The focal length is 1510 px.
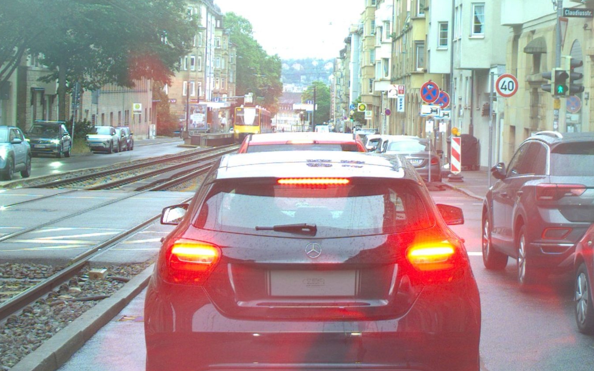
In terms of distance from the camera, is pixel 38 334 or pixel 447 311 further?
pixel 38 334

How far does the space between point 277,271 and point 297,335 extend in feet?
1.10

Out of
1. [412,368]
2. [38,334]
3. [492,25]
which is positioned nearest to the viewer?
[412,368]

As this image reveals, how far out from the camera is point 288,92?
7618 mm

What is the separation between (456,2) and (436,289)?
6552 cm

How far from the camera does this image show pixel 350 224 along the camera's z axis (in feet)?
24.7

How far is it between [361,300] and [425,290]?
35 centimetres

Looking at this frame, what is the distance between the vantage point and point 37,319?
1248cm

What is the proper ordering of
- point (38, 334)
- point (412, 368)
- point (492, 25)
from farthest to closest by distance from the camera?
point (492, 25)
point (38, 334)
point (412, 368)

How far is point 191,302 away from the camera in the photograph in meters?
7.67

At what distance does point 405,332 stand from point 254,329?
2.47 ft

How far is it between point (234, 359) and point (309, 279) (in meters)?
0.54

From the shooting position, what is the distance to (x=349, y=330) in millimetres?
7548

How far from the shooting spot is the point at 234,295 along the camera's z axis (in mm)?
7622

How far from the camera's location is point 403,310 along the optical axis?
7568mm

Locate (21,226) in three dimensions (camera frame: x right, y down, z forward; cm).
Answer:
(-402, 60, 2227)

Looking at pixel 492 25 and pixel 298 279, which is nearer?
pixel 298 279

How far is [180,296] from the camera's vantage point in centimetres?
767

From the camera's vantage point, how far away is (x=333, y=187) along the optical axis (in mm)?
7782

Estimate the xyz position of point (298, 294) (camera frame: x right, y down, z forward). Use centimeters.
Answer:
(0, 54, 754)

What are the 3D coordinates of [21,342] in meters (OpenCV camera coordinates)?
(-1.98, 1.12, 10.99)

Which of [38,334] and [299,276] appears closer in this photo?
[299,276]

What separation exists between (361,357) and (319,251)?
56 cm
